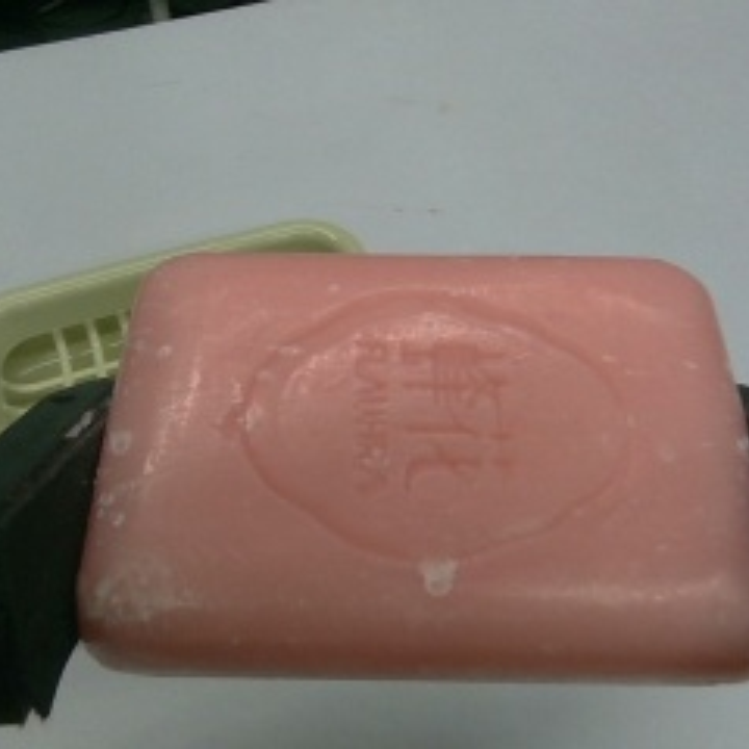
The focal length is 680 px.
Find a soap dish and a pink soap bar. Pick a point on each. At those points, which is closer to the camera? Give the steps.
Soap dish: at (39, 338), depth ≈ 20.0 cm
Pink soap bar: at (429, 491), depth ≈ 7.2 cm
Comparison: 7.2 < 20.0
Closer to the camera: pink soap bar
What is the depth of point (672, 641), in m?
0.07
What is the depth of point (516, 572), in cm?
6.8
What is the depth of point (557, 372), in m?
0.08
